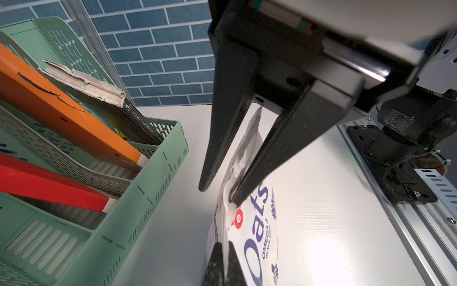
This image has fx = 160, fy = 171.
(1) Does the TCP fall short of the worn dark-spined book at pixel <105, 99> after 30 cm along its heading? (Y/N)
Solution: N
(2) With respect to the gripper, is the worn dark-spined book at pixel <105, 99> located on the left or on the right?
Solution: left
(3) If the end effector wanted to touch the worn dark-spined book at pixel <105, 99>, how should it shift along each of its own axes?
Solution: left 15.9 cm, up 5.1 cm, forward 16.2 cm
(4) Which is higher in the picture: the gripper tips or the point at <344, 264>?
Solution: the gripper tips
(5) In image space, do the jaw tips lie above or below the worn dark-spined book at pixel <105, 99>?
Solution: below
